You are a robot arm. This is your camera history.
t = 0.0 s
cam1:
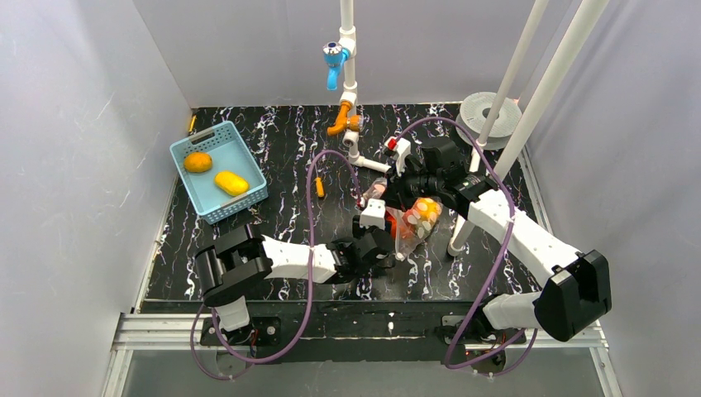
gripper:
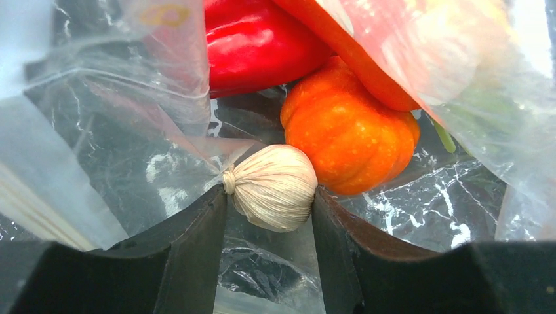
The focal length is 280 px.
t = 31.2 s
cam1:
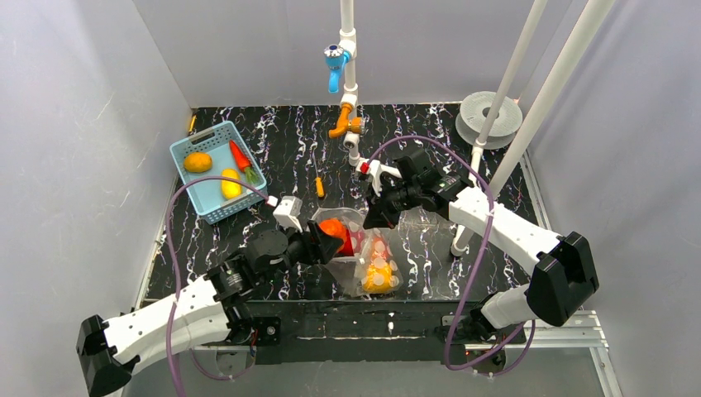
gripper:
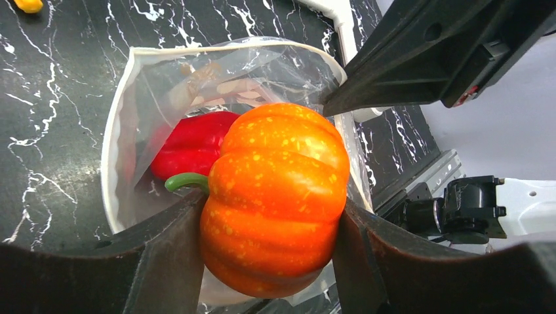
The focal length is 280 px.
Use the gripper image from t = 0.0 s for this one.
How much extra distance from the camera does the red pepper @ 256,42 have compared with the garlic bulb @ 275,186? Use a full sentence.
The camera's distance to the red pepper @ 256,42 is greater than its distance to the garlic bulb @ 275,186 by 0.8 in.
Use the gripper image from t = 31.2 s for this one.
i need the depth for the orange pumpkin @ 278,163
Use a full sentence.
The camera's distance to the orange pumpkin @ 278,163 comes out to 3.8 in.
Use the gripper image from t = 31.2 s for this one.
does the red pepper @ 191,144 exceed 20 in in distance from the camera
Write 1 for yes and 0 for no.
0
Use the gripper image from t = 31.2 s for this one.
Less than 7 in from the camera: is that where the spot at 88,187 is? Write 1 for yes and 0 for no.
0
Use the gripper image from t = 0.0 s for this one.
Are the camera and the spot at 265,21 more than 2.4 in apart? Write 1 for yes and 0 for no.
1
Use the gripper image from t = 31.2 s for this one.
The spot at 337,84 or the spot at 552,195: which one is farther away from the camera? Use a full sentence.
Between the spot at 337,84 and the spot at 552,195, the one lying at greater depth is the spot at 552,195.
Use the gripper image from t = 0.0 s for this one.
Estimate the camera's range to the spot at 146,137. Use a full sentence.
The spot at 146,137 appears at a camera distance of 7.7 in.
